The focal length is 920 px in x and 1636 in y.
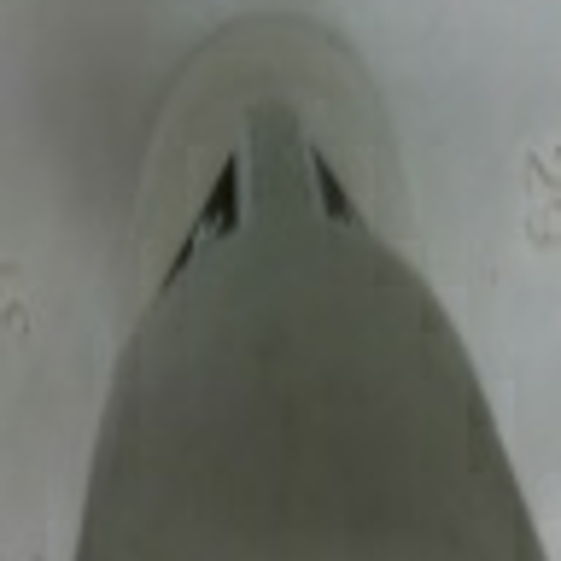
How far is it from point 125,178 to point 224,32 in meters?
0.021

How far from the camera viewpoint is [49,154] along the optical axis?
5.72 inches

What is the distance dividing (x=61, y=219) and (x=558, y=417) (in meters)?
0.083

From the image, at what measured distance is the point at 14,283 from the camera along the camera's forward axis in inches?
5.88

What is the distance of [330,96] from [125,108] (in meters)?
0.032

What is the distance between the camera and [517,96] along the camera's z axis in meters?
0.145

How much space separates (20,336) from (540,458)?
0.285 feet

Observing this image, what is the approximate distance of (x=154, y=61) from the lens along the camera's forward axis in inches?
5.62

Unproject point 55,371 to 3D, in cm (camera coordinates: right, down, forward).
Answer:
(-3.7, 0.8, 15.2)

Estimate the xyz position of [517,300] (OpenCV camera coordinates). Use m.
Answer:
(0.038, 0.002, 0.151)

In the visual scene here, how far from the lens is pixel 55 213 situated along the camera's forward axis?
0.483 feet

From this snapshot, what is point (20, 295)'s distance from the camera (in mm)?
150

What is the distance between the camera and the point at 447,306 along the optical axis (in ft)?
0.497

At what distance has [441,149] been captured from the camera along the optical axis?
0.146 metres

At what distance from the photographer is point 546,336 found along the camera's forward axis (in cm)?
15.3

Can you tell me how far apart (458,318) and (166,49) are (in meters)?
0.053

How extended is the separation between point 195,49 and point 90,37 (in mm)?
16

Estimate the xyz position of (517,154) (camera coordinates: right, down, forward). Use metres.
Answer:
(0.037, -0.011, 0.147)
